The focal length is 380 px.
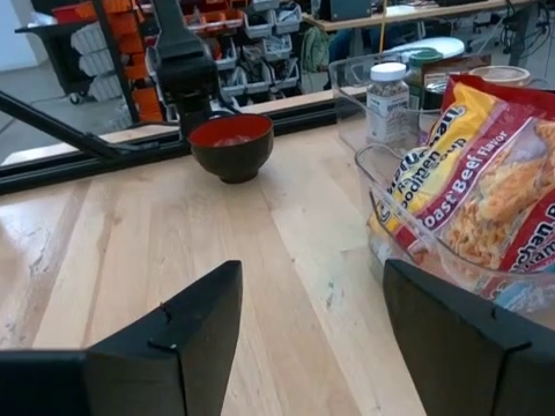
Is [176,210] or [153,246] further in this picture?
[176,210]

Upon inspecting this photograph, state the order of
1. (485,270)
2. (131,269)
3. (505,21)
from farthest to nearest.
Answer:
1. (505,21)
2. (131,269)
3. (485,270)

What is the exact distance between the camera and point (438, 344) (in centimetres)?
7.6

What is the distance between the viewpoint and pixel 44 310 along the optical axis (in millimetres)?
346

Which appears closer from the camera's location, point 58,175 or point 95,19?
point 58,175

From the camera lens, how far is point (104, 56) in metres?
2.412

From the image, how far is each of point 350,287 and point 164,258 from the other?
195 mm

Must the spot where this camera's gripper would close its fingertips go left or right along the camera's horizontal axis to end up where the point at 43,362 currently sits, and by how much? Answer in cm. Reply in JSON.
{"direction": "left", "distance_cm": 3.2}

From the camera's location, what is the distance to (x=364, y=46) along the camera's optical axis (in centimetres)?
236.3

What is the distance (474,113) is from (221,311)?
0.733 ft

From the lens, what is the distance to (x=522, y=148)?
204 mm

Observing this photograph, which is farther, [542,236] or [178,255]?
[178,255]

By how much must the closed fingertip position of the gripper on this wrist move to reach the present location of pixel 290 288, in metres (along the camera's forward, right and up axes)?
(0.225, 0.002, -0.053)

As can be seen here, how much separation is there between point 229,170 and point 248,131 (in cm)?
8.3

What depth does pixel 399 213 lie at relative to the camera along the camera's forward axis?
252 millimetres

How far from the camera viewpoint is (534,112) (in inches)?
8.37

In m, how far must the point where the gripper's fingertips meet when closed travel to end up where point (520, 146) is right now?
0.166

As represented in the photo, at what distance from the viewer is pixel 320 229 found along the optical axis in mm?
402

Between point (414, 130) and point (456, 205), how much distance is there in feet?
0.728

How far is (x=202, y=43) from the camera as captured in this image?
547 millimetres

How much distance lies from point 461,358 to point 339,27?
7.306 ft

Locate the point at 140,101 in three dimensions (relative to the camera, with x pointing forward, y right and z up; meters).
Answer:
(2.539, -0.936, 0.729)

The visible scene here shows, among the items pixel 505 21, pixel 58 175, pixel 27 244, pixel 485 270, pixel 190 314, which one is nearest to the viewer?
pixel 190 314

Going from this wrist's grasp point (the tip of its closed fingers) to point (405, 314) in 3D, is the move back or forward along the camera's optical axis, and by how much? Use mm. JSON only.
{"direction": "back", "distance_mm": 18}

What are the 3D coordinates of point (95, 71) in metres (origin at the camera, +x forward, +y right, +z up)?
(2.459, -1.208, 0.908)

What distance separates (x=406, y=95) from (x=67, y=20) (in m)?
3.550

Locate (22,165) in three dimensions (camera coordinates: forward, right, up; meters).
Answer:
(0.591, -0.408, 0.067)
